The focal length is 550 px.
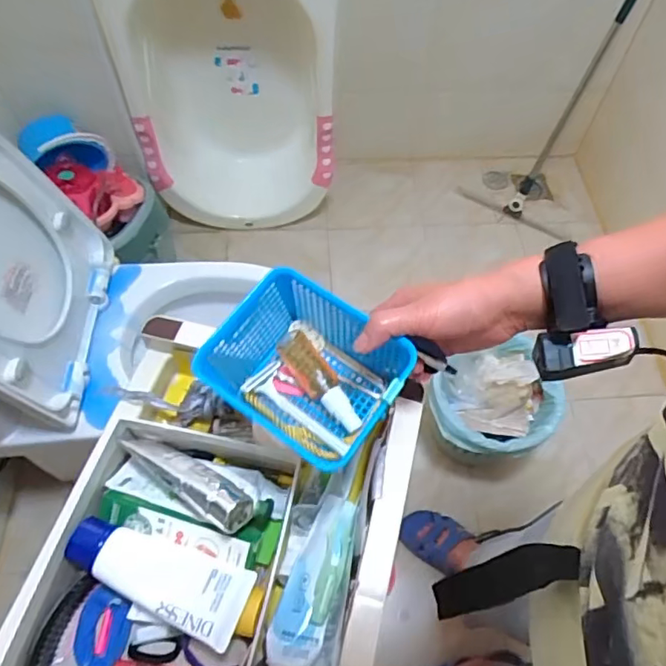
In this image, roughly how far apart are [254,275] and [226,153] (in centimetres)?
77.2

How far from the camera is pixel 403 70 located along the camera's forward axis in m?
1.624

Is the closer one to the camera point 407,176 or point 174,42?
point 174,42

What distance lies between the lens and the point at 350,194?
171.5 cm

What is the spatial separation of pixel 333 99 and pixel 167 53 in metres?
0.476

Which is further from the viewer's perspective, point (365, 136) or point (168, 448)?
point (365, 136)

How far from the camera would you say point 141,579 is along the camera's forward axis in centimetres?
46.4

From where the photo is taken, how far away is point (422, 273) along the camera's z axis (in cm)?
163.8

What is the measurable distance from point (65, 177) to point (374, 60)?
0.878 meters

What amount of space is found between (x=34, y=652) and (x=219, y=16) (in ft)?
4.368

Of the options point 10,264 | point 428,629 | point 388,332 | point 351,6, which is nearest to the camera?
point 388,332

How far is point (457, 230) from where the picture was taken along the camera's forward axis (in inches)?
66.39

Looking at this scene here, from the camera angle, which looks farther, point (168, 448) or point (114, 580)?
point (168, 448)

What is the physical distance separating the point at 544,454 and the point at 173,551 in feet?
3.576

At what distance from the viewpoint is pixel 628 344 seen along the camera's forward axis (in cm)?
37.7

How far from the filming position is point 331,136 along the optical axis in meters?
1.452

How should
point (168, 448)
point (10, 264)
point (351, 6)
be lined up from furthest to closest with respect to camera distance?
point (351, 6), point (10, 264), point (168, 448)

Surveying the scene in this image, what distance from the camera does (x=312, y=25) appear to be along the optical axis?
1307 millimetres

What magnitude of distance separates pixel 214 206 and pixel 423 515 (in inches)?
47.96

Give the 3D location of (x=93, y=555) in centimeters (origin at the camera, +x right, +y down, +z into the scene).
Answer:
(-19.0, 17.7, 46.4)

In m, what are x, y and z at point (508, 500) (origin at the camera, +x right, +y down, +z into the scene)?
(0.406, 0.385, 1.261)

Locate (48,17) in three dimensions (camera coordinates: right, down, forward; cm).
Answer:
(-60.5, -67.7, 117.1)

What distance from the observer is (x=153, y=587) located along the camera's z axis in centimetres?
46.2
